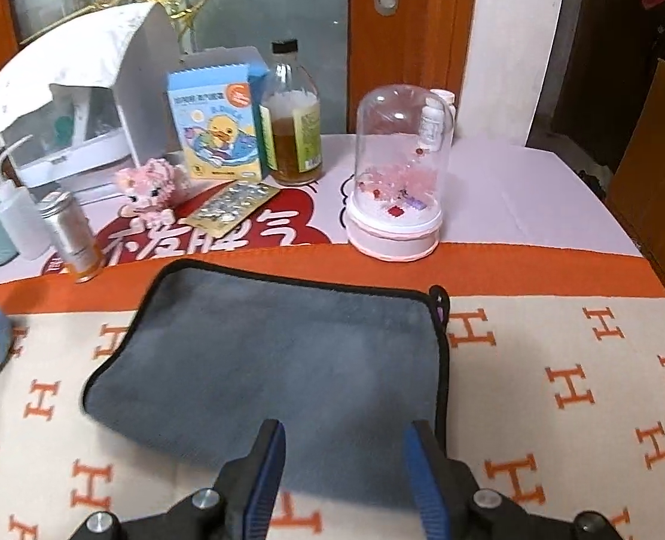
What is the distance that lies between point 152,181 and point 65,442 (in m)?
0.312

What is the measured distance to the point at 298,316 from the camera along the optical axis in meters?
0.319

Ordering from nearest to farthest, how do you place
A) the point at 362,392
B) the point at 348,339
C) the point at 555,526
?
the point at 555,526 → the point at 362,392 → the point at 348,339

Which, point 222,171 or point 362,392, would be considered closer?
point 362,392

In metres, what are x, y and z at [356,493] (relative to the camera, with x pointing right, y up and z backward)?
(0.015, -0.144, -0.206)

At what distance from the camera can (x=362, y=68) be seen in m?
0.550

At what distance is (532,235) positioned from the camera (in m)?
0.420

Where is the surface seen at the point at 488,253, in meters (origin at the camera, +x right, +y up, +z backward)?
(0.177, 0.023, -0.393)

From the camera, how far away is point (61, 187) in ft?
1.565

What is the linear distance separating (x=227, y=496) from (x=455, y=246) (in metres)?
0.376

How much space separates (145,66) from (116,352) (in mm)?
415

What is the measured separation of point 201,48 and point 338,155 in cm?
31.1

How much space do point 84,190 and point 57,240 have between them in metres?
0.227

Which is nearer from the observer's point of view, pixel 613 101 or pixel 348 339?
pixel 348 339

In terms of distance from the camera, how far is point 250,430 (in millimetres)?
238

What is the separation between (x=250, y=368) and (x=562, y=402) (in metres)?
0.273

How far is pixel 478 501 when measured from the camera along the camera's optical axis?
65 millimetres

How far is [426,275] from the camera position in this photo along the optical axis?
1.207 feet

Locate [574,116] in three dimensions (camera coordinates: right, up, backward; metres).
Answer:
(1.923, 1.358, -2.335)

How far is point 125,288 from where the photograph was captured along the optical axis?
0.367m

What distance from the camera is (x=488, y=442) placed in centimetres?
24.3

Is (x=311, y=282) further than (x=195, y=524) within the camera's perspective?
Yes

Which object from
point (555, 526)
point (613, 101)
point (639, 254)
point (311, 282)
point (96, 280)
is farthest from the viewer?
point (613, 101)
